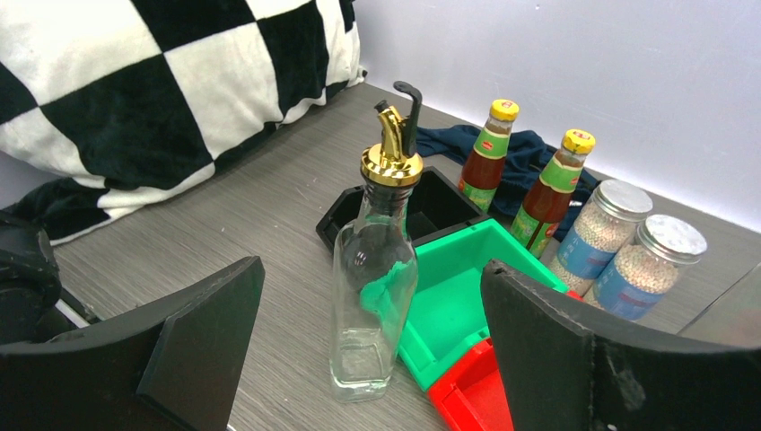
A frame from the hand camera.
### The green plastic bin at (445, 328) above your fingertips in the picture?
No.

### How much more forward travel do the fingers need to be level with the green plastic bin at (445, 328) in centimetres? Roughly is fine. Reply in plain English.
Ignoring sideways offset, the green plastic bin at (445, 328) is ahead of the fingertips along the tool axis by 11cm.

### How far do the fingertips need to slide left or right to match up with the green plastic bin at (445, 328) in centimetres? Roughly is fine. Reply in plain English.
Lining my fingers up with the green plastic bin at (445, 328) takes a sideways move of 8cm right.

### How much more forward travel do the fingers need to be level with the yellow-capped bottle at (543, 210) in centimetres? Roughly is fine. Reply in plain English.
The remaining forward travel before the fingers are even with the yellow-capped bottle at (543, 210) is 23cm.

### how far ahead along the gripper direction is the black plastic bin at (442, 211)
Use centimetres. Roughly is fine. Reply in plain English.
The forward distance from the fingertips along the gripper's axis to the black plastic bin at (442, 211) is 27cm.

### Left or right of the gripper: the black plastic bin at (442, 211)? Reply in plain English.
To grasp the black plastic bin at (442, 211), the jaws have to slide right.

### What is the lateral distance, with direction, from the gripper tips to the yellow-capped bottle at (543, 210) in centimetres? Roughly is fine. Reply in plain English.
Relative to the jaws, the side-to-side position of the yellow-capped bottle at (543, 210) is 21cm right.

